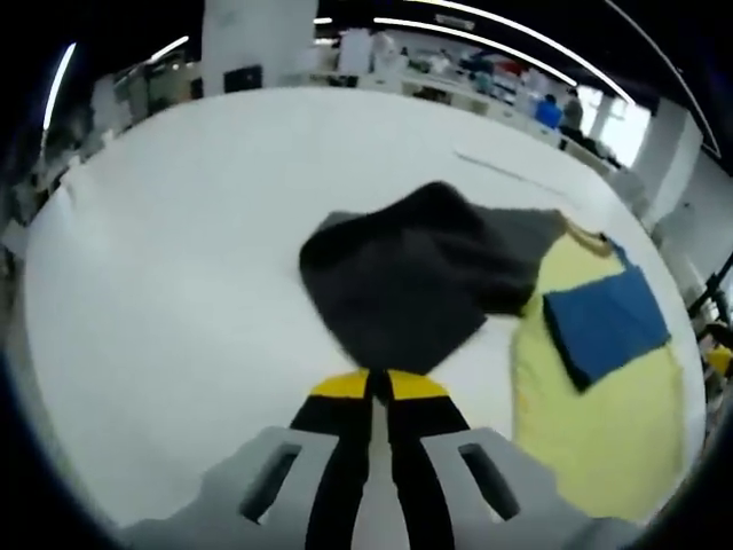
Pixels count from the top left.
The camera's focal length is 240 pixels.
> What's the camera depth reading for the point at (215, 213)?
19.8 cm
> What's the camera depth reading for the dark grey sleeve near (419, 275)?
16.0 cm
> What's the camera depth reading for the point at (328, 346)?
13.1 cm
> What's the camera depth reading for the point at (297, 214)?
20.5 cm
